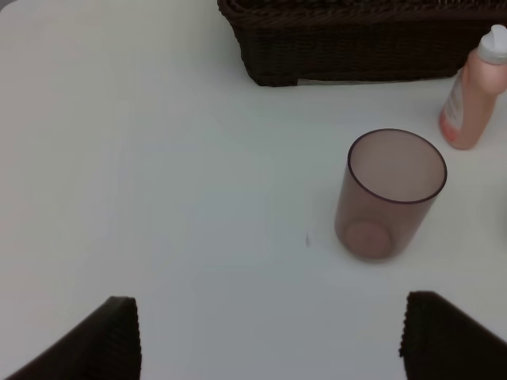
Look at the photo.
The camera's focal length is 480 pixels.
Q: If the arm slides the pink bottle at [481, 81] to the right in the image, does that move it away from or toward the mauve cup at [394, 178]?
A: Away from
Q: Suppose someone rolled the mauve cup at [394, 178] directly at the pink bottle at [481, 81]. Would it head toward the right or left of the photo?
A: Right
